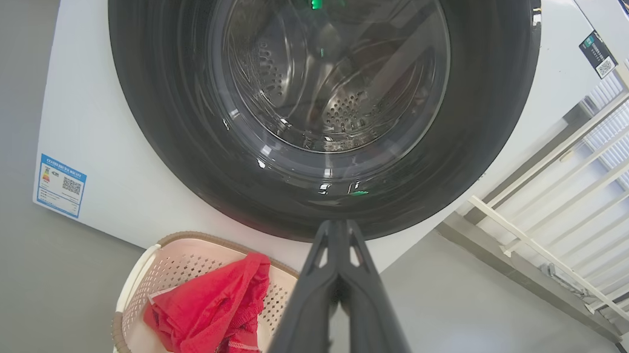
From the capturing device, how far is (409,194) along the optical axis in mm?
424

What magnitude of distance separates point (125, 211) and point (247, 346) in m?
0.303

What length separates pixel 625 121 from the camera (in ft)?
4.002

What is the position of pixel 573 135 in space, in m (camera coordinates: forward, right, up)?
(1.314, 1.256, 0.203)

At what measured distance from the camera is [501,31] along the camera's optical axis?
0.306 m

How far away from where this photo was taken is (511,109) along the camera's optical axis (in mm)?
340

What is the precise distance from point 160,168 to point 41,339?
0.900 feet

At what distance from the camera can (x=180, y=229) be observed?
0.531 metres

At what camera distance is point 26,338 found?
39.2cm

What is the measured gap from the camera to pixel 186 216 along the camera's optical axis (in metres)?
0.514

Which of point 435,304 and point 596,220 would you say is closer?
point 435,304

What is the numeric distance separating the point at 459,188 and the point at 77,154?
563 millimetres

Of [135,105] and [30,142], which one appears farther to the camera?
[30,142]

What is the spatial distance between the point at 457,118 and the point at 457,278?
1084 mm

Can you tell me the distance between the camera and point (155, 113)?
380 millimetres

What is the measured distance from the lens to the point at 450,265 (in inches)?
50.04

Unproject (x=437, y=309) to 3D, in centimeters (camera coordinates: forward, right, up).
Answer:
(97.1, 42.3, -45.7)

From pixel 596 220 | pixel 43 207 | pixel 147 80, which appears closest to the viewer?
pixel 147 80

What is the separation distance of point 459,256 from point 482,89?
4.169ft

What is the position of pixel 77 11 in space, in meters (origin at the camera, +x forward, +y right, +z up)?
(0.348, -0.274, 0.191)

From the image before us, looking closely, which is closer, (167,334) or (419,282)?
(167,334)

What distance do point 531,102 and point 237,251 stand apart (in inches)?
20.20

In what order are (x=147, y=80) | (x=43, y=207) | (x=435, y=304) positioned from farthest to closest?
(x=435, y=304) > (x=43, y=207) > (x=147, y=80)
